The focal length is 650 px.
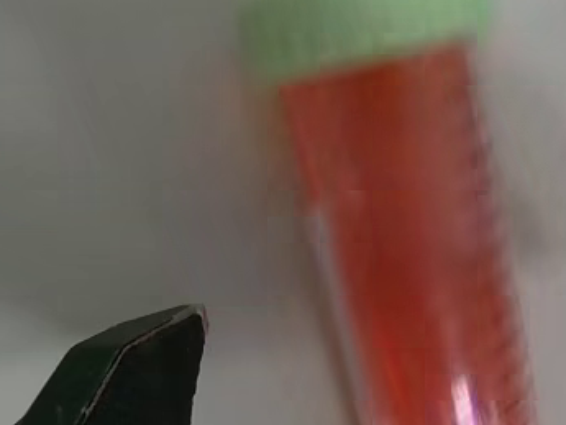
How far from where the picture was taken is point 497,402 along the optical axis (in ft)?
0.359

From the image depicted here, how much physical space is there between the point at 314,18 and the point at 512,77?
3.7 centimetres

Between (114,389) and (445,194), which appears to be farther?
(445,194)

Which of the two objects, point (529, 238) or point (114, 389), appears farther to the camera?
point (529, 238)

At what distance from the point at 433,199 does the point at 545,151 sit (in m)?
0.026

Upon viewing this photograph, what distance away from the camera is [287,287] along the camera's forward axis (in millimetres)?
109

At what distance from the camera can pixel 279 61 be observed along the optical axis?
9.6 centimetres

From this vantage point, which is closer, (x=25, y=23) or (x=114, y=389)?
(x=114, y=389)

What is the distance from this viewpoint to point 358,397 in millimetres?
113

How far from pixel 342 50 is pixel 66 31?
0.133 feet

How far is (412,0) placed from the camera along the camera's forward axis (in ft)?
0.302

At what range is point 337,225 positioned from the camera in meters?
0.104

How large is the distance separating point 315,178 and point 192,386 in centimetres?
3.7

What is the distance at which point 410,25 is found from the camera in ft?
0.302

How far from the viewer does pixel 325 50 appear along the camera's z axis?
92 mm

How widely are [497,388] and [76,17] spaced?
9.0 cm

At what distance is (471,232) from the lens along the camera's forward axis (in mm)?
105

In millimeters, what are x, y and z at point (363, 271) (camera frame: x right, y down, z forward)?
(13, 10, 105)

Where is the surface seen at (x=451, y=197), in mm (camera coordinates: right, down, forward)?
(27, -2, 102)

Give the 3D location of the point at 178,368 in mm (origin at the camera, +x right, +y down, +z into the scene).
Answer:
(-14, 21, 89)
